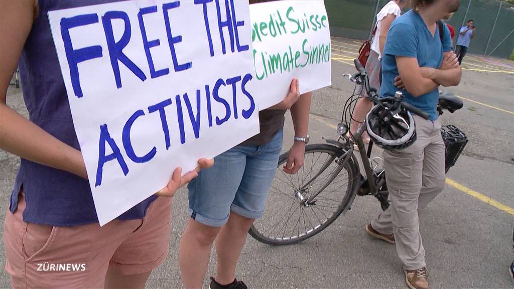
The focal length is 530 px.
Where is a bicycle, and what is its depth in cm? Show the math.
Position in the image: (340, 173)
Edges: (253, 236), (451, 93)
Size in pixels = √((451 − 253)² + (236 − 93)²) = 244 px
Actual size ≈ 137.9 cm
Distance = focal length × actual size ÷ size in pixels = 530 × 137.9 ÷ 244 = 299.5 cm
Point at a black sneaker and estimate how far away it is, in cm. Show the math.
Position in the image: (228, 286)
Edges: (210, 284), (248, 287)
Size in pixels = √((248 − 210)² + (287 − 284)²) = 38 px
Actual size ≈ 17.9 cm
Distance = focal length × actual size ÷ size in pixels = 530 × 17.9 ÷ 38 = 249.7 cm
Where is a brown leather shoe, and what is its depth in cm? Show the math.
Position in the image: (379, 234)
Edges: (366, 228), (393, 241)
Size in pixels = √((393 − 366)² + (241 − 228)²) = 30 px
Actual size ≈ 17.9 cm
Distance = focal length × actual size ÷ size in pixels = 530 × 17.9 ÷ 30 = 316.2 cm
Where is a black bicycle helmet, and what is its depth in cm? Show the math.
Position in the image: (390, 128)
Edges: (366, 118), (415, 138)
Size in pixels = √((415 − 366)² + (138 − 118)²) = 53 px
Actual size ≈ 25.6 cm
Distance = focal length × actual size ÷ size in pixels = 530 × 25.6 ÷ 53 = 256.0 cm
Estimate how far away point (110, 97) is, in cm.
147.5
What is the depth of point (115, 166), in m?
1.515
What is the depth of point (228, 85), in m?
1.738
